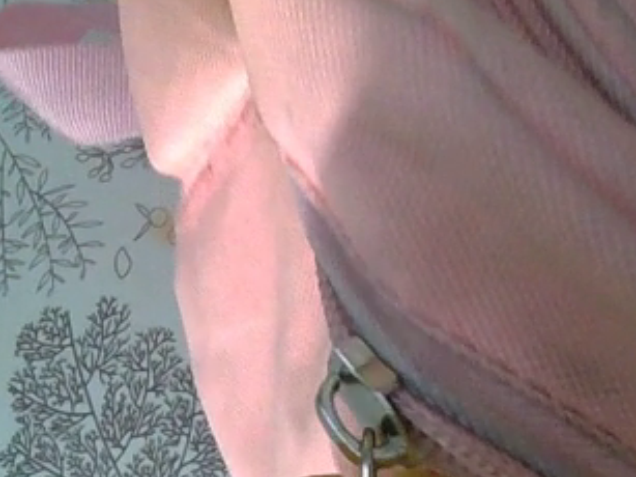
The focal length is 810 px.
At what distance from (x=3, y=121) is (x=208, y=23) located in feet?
0.541

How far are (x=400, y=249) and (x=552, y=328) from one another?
0.67 inches

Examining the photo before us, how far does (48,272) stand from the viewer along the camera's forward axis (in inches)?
9.13

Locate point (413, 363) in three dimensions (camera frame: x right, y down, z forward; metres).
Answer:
(0.010, 0.013, 0.083)

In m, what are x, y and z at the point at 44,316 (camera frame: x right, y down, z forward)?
(-0.075, 0.021, 0.226)

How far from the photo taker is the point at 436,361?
82mm

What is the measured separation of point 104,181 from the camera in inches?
9.59

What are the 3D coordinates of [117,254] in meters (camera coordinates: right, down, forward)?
(-0.057, 0.004, 0.233)

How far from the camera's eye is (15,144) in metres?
0.251

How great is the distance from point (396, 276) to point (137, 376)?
0.149m

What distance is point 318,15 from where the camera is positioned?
0.274 feet

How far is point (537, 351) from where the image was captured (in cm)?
8.0

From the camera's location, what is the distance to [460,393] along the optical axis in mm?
82

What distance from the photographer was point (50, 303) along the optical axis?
22.8 centimetres

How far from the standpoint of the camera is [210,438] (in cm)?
20.9
